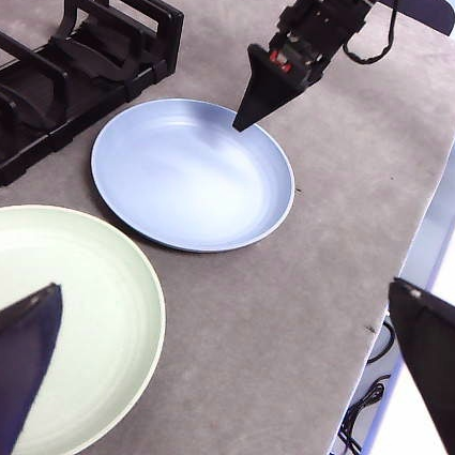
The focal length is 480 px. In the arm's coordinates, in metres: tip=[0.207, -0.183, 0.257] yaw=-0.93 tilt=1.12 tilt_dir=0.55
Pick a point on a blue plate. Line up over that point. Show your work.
Blue plate: at (192, 170)
Spot straight below the gripper: below the picture
Error right in the picture ≈ 0.005 m
Error up in the picture ≈ 0.292 m
Picture right, in the arm's axes = (cos(yaw), sin(yaw)) = (cos(-0.93), sin(-0.93)) = (0.598, -0.802)
Picture up, in the arm's axes = (-sin(yaw), cos(yaw)) = (0.802, 0.598)
Move = error right * picture right + error up * picture up = 0.005 * (0.598, -0.802) + 0.292 * (0.802, 0.598) = (0.237, 0.171) m
New position = tip + move = (0.207, -0.183) + (0.237, 0.171) = (0.444, -0.012) m
Distance to move = sqrt(0.237^2 + 0.171^2) = 0.292 m
Lined up before the move (within 0.02 m)? 0.292 >= 0.02, so no
